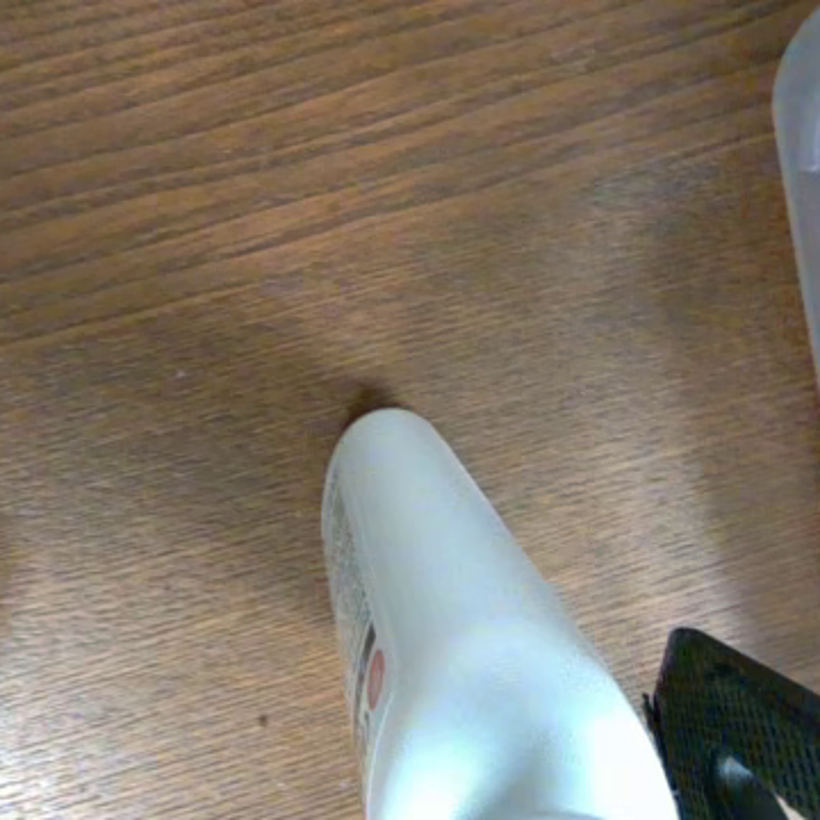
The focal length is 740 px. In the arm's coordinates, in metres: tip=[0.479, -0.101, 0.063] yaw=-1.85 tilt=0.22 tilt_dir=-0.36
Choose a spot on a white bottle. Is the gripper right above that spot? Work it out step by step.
White bottle: pixel (497, 727)
Going straight down, the gripper lands at: (298, 492)
Gap right in the image ≈ 0.017 m
Gap up in the image ≈ 0.012 m (measured parallel to the ground, though from here the point appears below the landing spot)
Image right, in the arm's axes = (cos(yaw), sin(yaw)) = (cos(-1.85), sin(-1.85)) = (-0.276, -0.961)
Image up, in the arm's axes = (-sin(yaw), cos(yaw)) = (0.961, -0.276)
Move = gap right × image right + gap up × image up = 0.017 × (-0.276, -0.961) + 0.012 × (0.961, -0.276) = (0.007, -0.020) m
Goal = tip + move = (0.479, -0.101) + (0.007, -0.020) = (0.486, -0.121) m
Distance to move = √(0.007² + (-0.020)²) = 0.021 m
Lined up (within 0.02 m)? 0.021 ≥ 0.02, so no
